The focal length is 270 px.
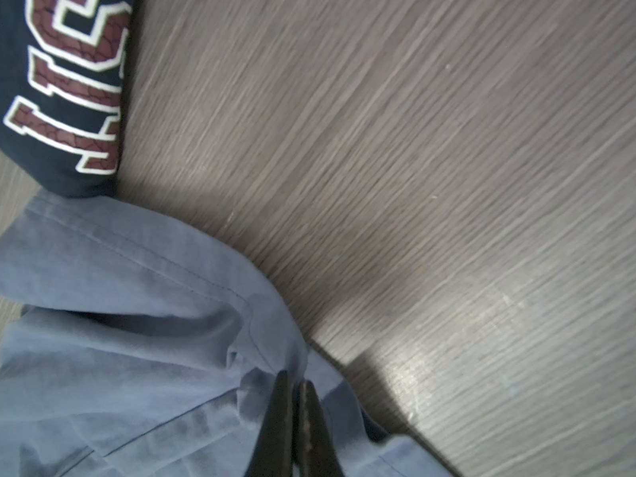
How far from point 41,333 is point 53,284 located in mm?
35

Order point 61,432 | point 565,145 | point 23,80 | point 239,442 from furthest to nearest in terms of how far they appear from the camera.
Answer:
point 61,432, point 239,442, point 23,80, point 565,145

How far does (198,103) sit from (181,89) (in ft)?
0.035

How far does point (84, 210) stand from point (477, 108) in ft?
0.581

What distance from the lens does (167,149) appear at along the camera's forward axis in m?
0.129

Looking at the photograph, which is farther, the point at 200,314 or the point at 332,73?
the point at 200,314

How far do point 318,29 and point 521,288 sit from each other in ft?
0.382

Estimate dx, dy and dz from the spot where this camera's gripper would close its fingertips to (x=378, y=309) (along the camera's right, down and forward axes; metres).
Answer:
(0.027, -0.023, 0.019)

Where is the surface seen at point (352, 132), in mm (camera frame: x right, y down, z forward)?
(13, -38, 104)

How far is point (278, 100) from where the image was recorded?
0.361 ft

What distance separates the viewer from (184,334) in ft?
0.434

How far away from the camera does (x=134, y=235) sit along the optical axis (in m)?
0.129

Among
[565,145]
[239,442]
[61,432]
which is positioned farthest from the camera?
[61,432]

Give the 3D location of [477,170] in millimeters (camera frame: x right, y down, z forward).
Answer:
(56, -22, 95)

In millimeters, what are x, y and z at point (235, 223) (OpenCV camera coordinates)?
(-39, -6, 126)

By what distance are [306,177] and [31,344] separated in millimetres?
177

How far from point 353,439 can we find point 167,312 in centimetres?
10.3

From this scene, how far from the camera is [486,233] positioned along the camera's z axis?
0.321 ft

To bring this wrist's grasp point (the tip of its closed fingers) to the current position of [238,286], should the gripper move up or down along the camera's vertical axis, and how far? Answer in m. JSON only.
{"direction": "up", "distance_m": 0.030}

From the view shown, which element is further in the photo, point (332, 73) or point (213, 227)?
point (213, 227)

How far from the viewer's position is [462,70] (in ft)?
0.300

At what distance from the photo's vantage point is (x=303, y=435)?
0.221ft

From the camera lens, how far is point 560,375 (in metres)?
0.099

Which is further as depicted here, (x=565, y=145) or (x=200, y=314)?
(x=200, y=314)

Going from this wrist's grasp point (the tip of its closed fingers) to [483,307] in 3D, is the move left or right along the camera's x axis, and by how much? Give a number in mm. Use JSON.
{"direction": "right", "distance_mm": 64}

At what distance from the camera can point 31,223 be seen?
0.419ft

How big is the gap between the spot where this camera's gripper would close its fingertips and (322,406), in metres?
0.038
